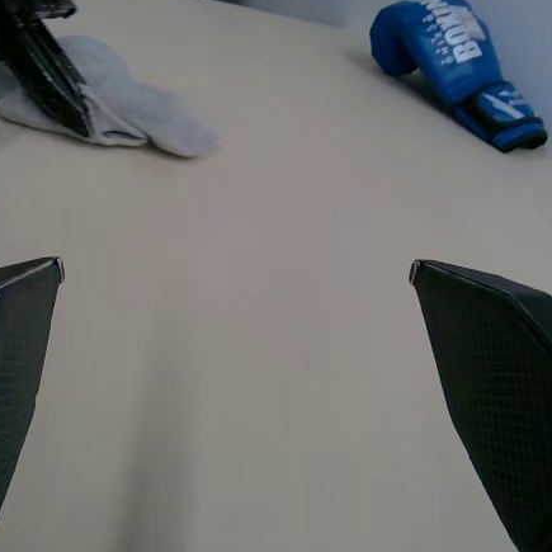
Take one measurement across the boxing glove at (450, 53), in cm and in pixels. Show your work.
Actual span ≈ 24.0 cm
Opposite edges: (385, 9), (534, 111)
Span in the image = √((534 - 385)² + (111 - 9)²) = 181 px
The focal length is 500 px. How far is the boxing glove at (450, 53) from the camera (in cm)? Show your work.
Distance = focal length · actual span / span in the image = 500 · 24.0 / 181 = 66.3 cm
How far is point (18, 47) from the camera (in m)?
0.295
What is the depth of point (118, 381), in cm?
18.3
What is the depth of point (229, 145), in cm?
36.6
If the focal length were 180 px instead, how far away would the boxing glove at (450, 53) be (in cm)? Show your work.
Distance = focal length · actual span / span in the image = 180 · 24.0 / 181 = 23.9 cm
